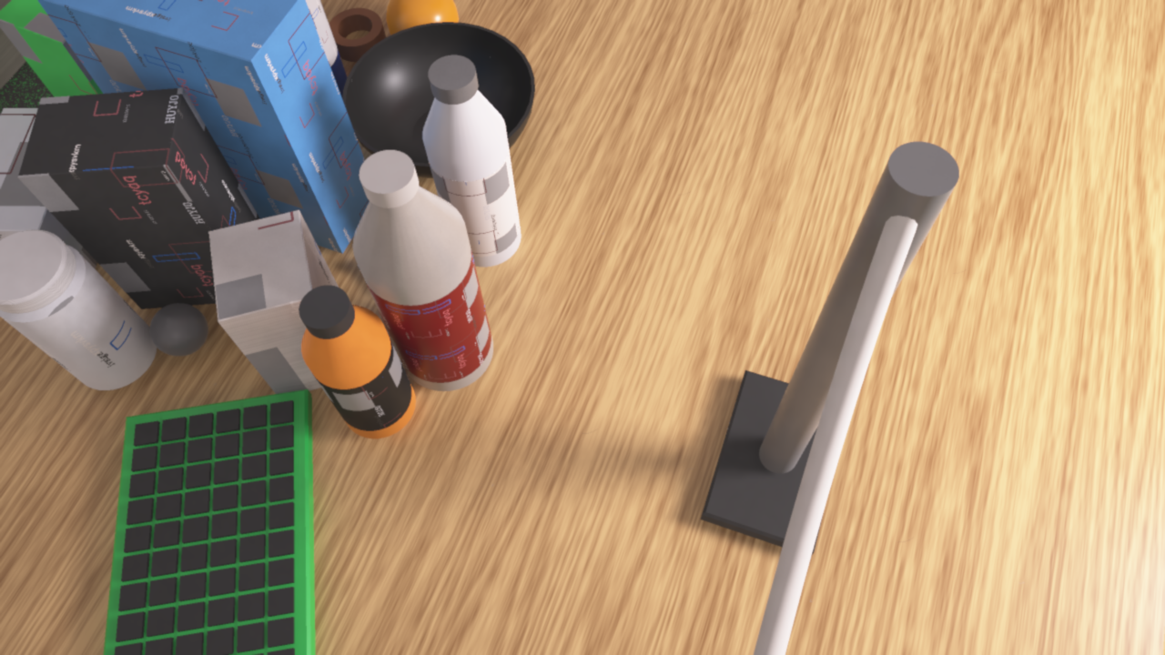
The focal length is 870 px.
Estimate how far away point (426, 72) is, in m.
0.77
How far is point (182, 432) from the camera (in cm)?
61.6
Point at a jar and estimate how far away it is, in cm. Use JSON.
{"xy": [71, 311], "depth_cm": 56.5}
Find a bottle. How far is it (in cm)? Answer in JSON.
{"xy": [355, 363], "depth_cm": 53.7}
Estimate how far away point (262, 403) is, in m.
0.63
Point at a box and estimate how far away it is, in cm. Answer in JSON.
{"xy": [136, 188], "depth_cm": 55.7}
